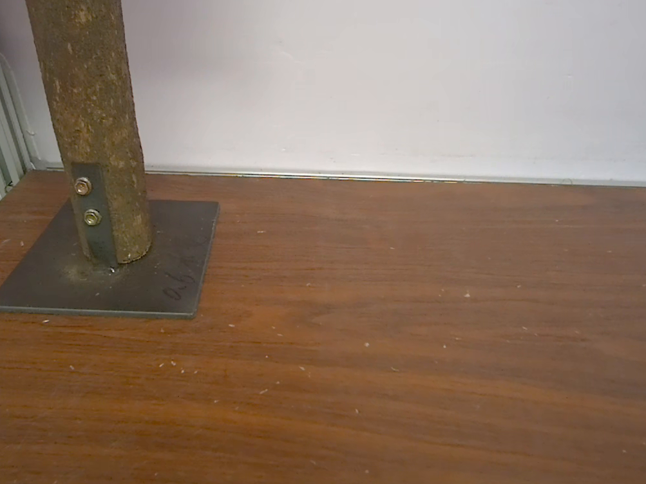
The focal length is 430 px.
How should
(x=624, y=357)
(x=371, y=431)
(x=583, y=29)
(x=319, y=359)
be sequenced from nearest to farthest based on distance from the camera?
(x=371, y=431) < (x=319, y=359) < (x=624, y=357) < (x=583, y=29)

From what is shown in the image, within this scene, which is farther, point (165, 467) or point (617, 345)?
point (617, 345)

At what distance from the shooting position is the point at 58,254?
1.014 feet

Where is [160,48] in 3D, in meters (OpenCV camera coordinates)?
(-0.164, -0.179, 0.411)

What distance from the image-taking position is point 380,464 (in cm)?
21.4

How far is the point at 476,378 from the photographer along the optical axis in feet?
0.869

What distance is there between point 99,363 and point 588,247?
1.246 ft

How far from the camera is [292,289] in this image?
1.012 ft

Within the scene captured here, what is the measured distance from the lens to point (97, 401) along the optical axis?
0.220 m

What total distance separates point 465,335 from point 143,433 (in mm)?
201

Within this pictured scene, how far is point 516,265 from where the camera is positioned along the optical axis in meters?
0.359

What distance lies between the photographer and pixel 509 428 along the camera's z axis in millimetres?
240

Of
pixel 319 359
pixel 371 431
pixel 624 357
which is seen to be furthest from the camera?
pixel 624 357

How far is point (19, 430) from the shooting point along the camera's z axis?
200 mm

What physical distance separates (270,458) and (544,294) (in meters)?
0.228

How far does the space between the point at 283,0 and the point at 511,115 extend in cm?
25.3

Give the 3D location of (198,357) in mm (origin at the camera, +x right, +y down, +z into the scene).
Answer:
(-77, 66, 251)

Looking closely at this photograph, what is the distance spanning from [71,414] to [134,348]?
50 mm

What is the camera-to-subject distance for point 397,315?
30.0 cm

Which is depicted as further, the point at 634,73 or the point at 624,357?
the point at 634,73

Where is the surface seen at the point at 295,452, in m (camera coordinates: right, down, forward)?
(-0.015, 0.098, 0.213)

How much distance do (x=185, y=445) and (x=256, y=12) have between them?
35.7 cm

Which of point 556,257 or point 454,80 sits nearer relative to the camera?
point 556,257
